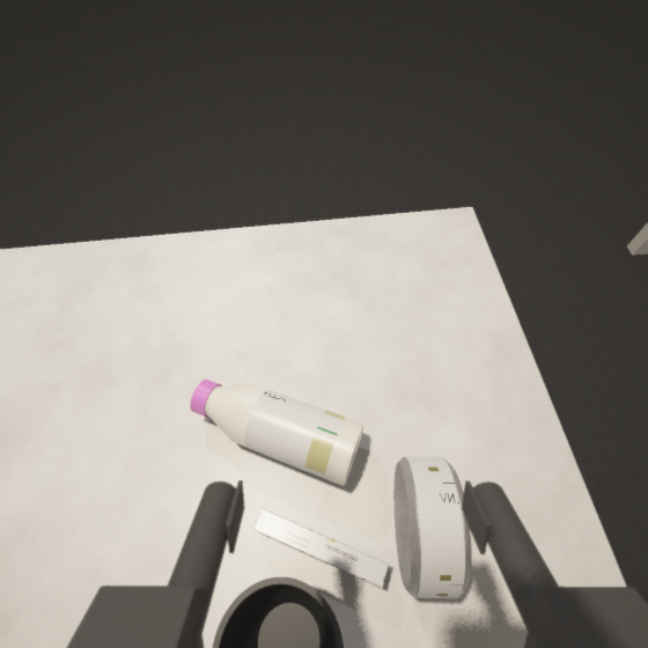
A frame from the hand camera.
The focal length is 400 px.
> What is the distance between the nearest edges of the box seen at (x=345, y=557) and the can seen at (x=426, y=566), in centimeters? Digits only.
0.8
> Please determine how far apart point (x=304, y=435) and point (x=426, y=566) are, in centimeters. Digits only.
11.5
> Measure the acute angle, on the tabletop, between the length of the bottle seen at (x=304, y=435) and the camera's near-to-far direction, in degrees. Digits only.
65
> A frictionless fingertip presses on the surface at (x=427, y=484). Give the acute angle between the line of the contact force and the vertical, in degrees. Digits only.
25
